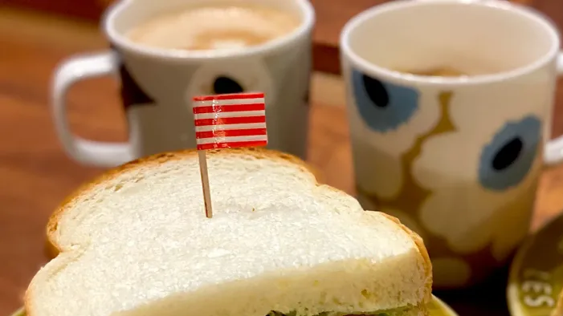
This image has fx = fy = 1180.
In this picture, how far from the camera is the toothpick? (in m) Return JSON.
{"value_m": 0.365}
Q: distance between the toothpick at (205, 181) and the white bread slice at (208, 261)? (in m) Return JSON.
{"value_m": 0.028}
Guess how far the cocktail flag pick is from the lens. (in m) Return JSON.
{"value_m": 0.361}
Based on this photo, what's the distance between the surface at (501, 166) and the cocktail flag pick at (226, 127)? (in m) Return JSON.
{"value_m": 0.110}
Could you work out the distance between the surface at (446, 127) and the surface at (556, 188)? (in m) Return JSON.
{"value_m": 0.123}
